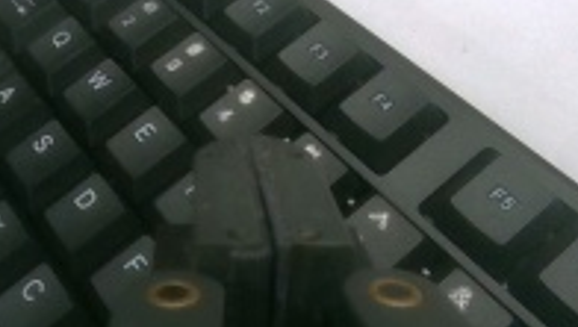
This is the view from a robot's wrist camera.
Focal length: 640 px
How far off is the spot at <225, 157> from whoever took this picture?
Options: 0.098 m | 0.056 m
0.098 m
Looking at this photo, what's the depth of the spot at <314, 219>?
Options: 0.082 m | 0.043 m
0.082 m
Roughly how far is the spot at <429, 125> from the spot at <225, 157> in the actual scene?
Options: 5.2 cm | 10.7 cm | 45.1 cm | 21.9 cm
5.2 cm
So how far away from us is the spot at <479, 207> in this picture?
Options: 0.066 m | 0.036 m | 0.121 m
0.121 m
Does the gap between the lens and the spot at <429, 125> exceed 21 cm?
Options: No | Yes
No
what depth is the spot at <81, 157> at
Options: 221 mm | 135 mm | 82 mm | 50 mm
135 mm
